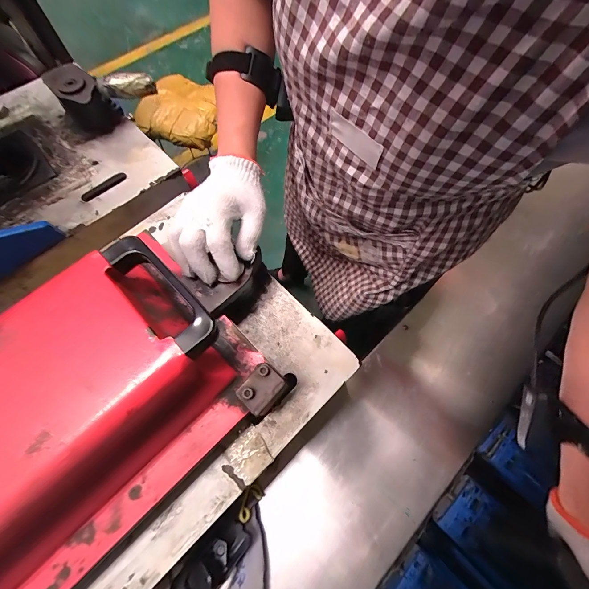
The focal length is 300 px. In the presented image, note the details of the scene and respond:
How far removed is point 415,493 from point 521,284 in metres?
0.46

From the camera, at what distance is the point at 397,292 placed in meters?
0.52

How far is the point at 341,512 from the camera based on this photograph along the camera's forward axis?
0.47m

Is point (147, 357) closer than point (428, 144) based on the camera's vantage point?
No

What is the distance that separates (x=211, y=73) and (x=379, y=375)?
0.53 m

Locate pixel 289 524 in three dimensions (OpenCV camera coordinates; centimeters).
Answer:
(-0.7, 36.0, 46.5)

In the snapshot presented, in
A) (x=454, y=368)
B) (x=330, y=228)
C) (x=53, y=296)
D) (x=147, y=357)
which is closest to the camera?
(x=53, y=296)

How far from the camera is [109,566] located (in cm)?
32.0

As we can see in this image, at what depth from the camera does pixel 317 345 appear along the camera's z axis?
0.41 metres

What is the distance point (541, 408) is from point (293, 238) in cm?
56.5

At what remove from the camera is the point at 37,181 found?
1.698ft

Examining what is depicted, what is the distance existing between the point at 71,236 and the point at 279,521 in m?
0.56

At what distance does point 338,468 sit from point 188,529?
251mm

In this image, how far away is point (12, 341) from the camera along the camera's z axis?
0.925 feet

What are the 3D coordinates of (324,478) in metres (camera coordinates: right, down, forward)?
(0.049, 0.300, 0.485)

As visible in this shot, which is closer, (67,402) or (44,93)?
(67,402)

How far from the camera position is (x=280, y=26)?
9.91 inches

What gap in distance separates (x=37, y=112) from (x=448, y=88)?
0.76 metres

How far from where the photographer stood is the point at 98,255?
0.31 m

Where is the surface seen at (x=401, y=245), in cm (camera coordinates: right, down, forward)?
(14.3, -6.5, 39.7)

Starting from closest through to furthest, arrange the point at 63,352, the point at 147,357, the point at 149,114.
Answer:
the point at 63,352, the point at 147,357, the point at 149,114

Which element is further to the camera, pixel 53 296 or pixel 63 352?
pixel 63 352

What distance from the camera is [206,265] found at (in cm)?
34.7
